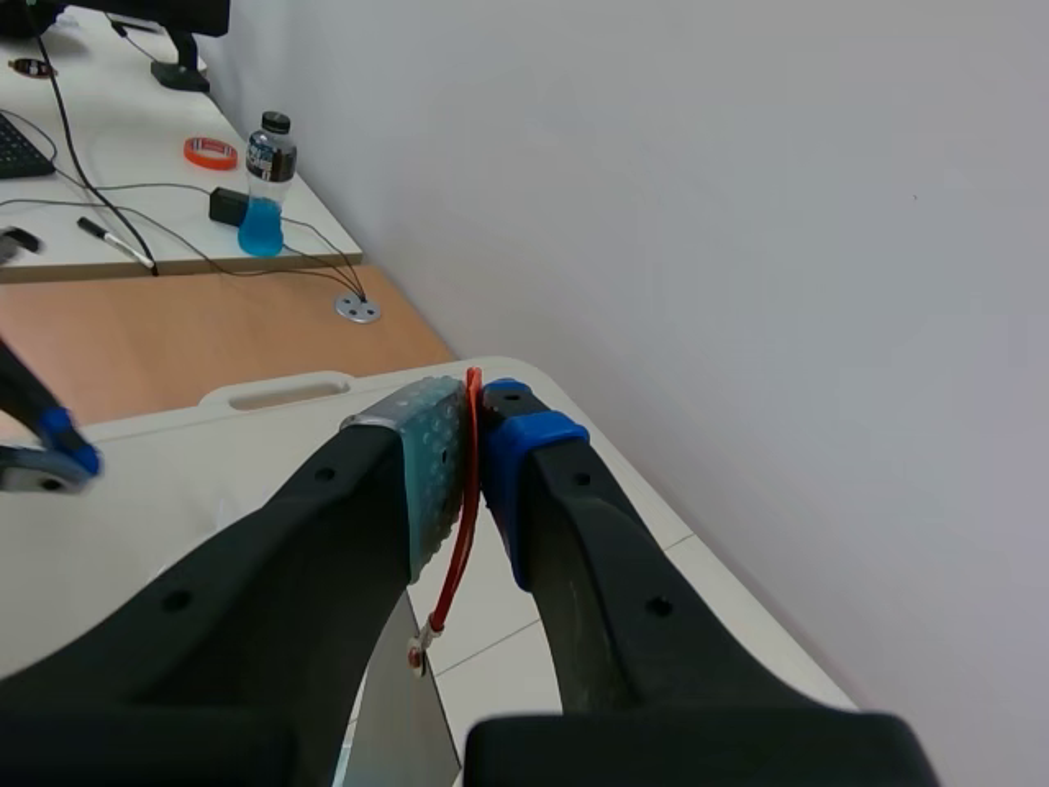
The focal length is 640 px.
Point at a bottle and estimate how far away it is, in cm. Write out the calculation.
Position in the image: (271, 148)
Edges: (259, 254), (277, 112)
Apparent span = sqrt((277 - 259)**2 + (254 - 112)**2) = 143 px
Actual span ~ 22.3 cm
Distance from the camera = focal length * actual span / apparent span = 640 * 22.3 / 143 = 99.8 cm
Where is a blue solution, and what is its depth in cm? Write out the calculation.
Position in the image: (259, 236)
Edges: (260, 199), (260, 256)
Apparent span = 256 - 199 = 57 px
Actual span ~ 9.0 cm
Distance from the camera = focal length * actual span / apparent span = 640 * 9.0 / 57 = 101.1 cm
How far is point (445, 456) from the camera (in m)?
0.117
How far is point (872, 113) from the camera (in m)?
0.538
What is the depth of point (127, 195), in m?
1.013
